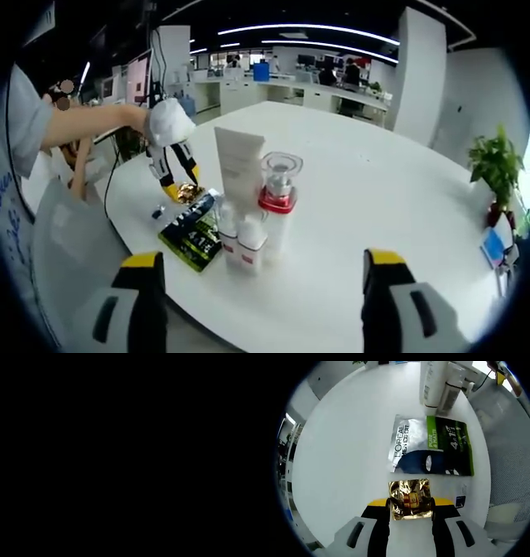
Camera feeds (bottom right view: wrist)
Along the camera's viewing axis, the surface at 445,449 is 139 mm out.
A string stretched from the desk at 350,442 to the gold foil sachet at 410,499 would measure 163 mm.
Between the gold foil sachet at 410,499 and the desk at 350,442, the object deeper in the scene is the desk.
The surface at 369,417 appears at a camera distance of 168 mm.
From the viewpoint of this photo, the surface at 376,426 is 159 mm away.
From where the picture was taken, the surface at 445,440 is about 142 mm away.
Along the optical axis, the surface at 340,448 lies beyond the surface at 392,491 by 24 mm.
